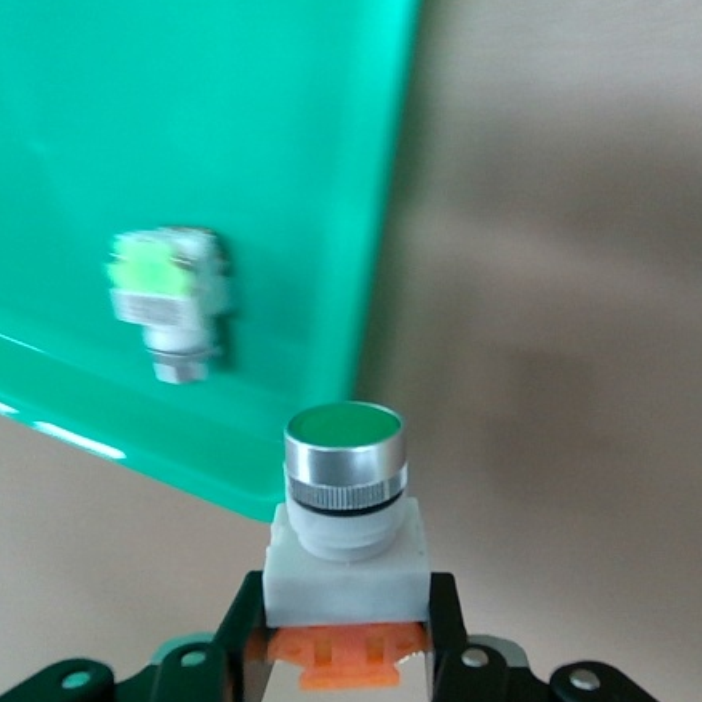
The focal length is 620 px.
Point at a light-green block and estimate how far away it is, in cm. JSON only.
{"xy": [169, 287], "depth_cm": 23.6}
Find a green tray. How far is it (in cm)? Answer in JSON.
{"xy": [63, 108], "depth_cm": 25.3}
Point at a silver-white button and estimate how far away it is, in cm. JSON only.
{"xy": [346, 526], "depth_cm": 13.4}
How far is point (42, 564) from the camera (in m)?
0.420
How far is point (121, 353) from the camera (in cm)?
30.3
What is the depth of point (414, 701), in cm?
34.8
